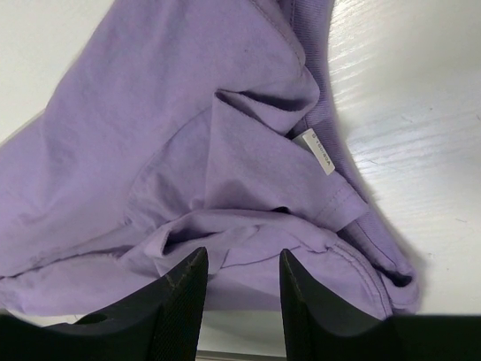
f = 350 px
To center on the lavender cloth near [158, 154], the arm must translate left.
